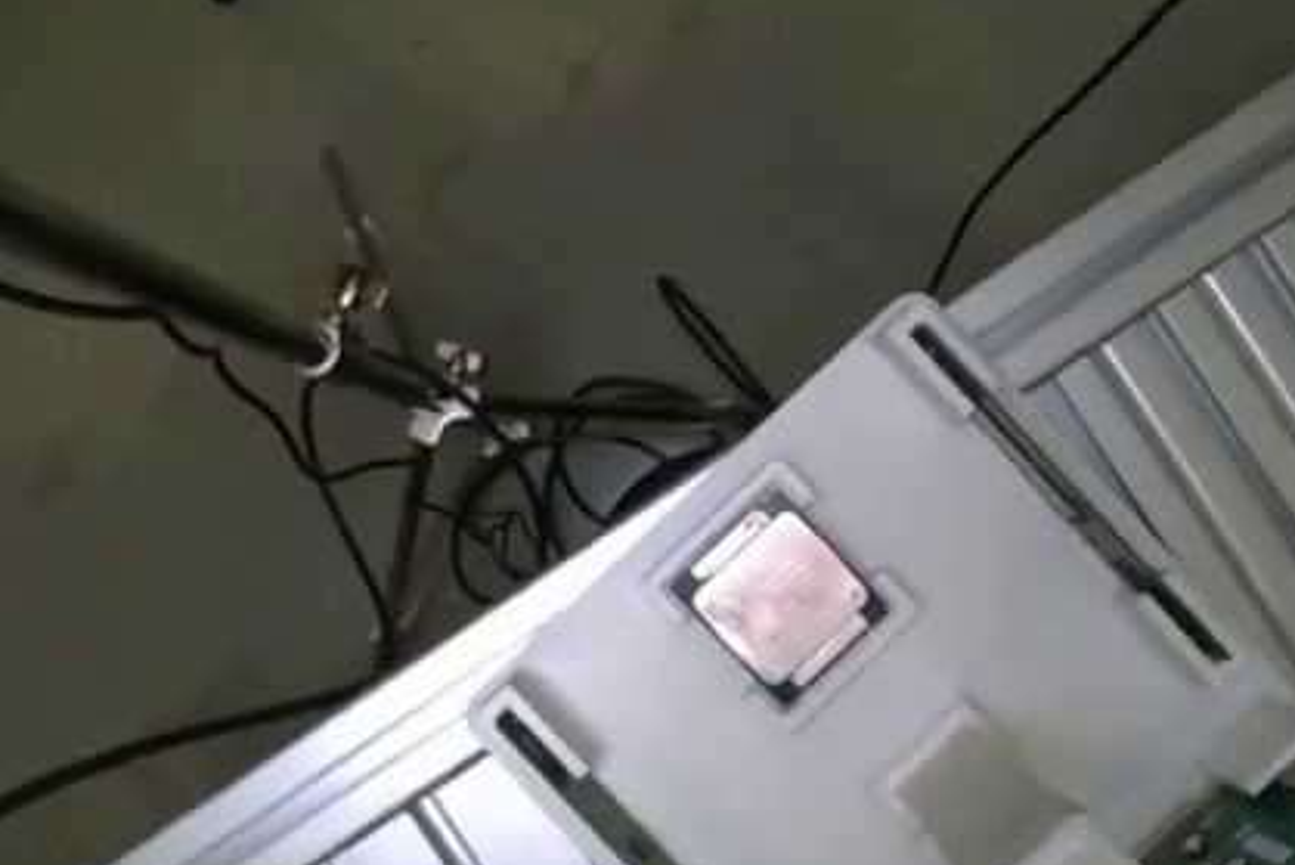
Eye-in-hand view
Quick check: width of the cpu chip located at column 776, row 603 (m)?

0.053 m

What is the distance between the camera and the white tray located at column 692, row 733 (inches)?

14.9 in

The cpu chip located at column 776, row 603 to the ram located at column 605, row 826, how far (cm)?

8.4 cm

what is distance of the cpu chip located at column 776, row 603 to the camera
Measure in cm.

36.7 cm

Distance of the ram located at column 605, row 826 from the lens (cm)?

36.4 cm

